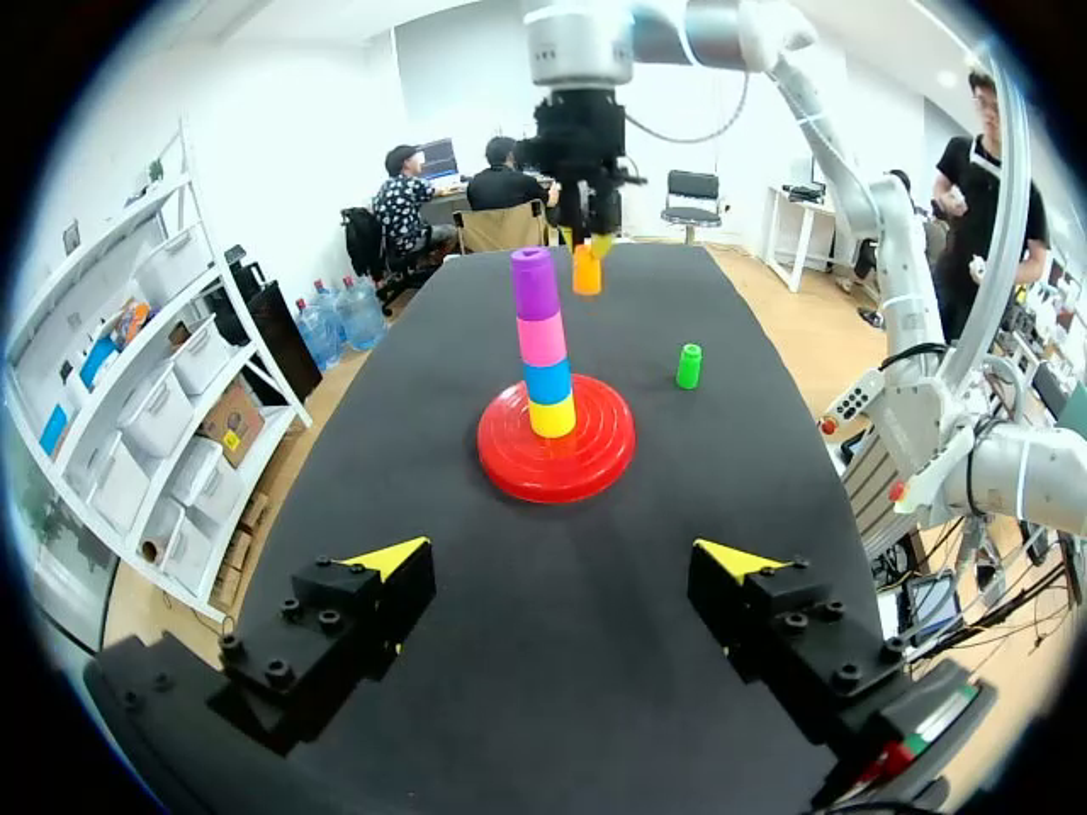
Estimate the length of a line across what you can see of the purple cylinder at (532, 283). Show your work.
Real span ≈ 3.3 cm
Opposite edges: (514, 286), (556, 281)
Span in pixels = sqrt((556 - 514)^2 + (286 - 281)^2) = 42 px
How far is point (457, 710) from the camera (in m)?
0.200
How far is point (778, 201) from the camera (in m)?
2.161
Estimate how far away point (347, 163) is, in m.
1.955
